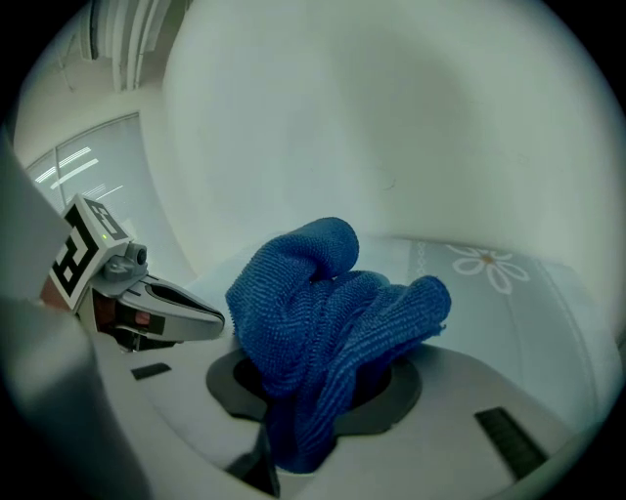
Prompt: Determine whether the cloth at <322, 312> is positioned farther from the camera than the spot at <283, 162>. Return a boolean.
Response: False

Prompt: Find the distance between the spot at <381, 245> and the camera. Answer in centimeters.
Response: 29.0 centimeters

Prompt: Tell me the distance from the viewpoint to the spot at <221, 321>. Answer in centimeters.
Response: 13.3 centimeters

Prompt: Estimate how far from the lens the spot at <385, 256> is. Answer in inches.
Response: 10.2 inches

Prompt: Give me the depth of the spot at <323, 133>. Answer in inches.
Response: 10.7 inches

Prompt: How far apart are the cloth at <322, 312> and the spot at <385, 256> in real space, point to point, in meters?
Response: 0.230 meters

